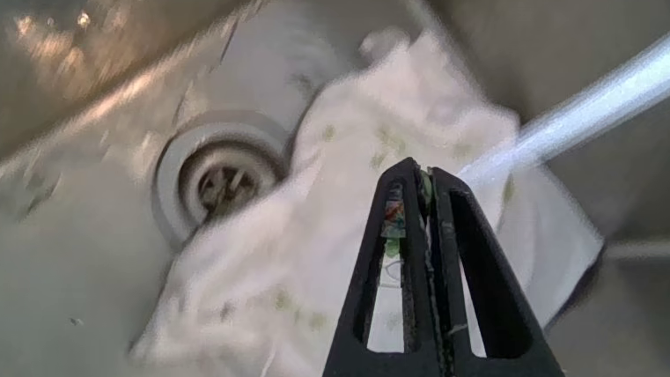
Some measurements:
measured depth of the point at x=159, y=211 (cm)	47.7
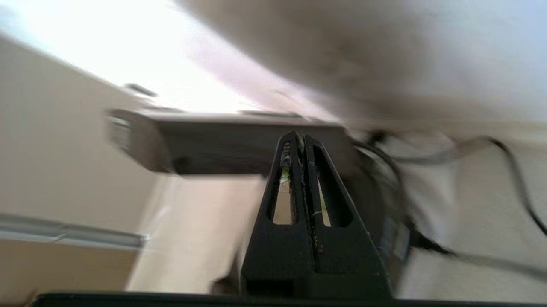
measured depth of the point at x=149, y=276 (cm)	98.8
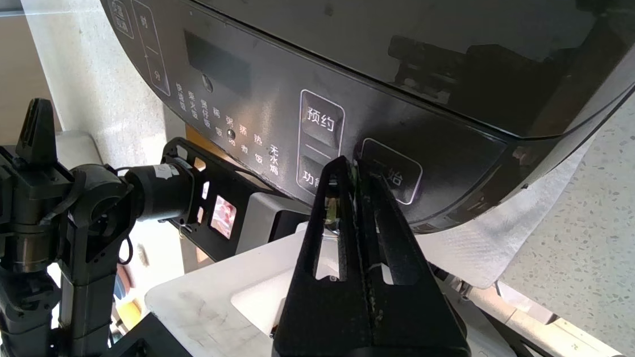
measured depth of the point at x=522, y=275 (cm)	32.7
